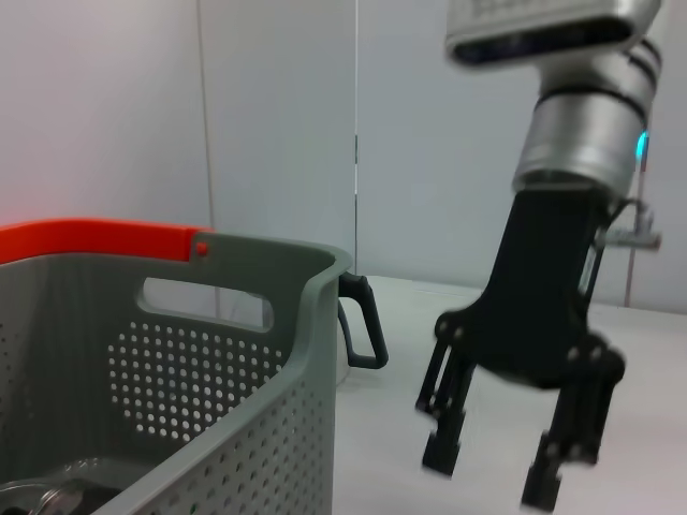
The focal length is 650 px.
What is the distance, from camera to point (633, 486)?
18.64 inches

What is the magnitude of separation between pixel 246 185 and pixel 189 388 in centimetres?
28.5

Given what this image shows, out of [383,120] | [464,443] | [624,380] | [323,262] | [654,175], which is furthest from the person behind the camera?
[383,120]

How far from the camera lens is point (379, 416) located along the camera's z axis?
0.571 meters

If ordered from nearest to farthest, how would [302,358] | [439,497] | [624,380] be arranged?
[302,358]
[439,497]
[624,380]

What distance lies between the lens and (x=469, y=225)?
0.928m

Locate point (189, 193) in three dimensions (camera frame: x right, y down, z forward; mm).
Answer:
(-135, -63, 602)

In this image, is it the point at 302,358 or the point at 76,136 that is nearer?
the point at 302,358

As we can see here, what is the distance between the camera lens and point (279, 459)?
310 mm

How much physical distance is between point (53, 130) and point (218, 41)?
0.211 metres

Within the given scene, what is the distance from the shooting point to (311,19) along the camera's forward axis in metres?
0.792

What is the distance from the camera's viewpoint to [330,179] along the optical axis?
0.897 metres

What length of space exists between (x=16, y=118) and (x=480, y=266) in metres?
0.657

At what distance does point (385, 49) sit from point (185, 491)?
2.554 ft

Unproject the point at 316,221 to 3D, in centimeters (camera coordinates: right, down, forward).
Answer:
(-2.7, -5.4, 86.7)

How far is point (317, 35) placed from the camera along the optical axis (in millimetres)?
809

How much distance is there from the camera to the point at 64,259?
18.39 inches

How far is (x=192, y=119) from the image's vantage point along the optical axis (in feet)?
1.957

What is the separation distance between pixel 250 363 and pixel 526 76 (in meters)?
0.596

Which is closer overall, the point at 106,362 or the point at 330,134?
the point at 106,362

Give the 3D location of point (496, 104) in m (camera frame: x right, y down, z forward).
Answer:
(0.212, -0.209, 0.871)

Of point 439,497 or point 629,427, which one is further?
point 629,427

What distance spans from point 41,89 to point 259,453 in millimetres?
311
